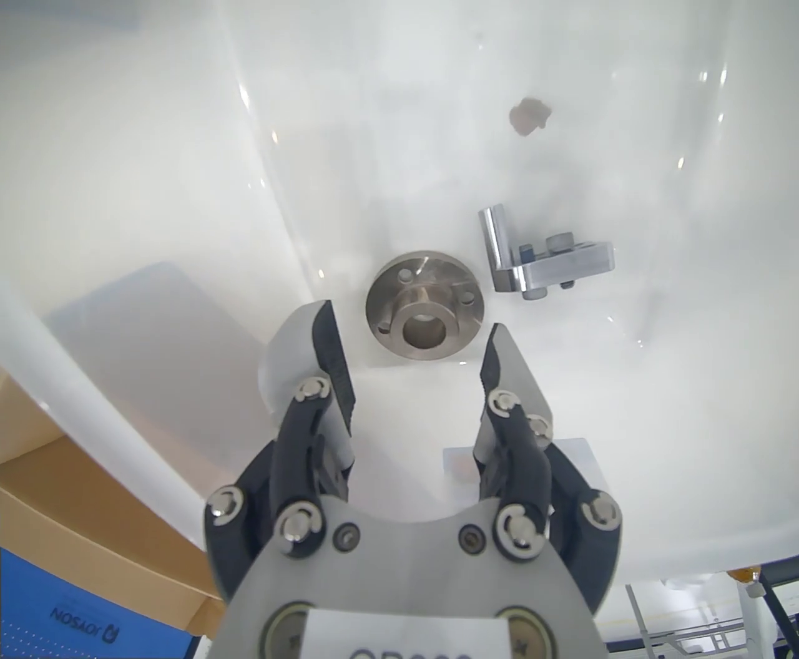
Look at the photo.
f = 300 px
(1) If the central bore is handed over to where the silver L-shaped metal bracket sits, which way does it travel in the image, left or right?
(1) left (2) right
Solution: 2
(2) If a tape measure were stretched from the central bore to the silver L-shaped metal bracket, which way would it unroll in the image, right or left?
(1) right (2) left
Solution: 1
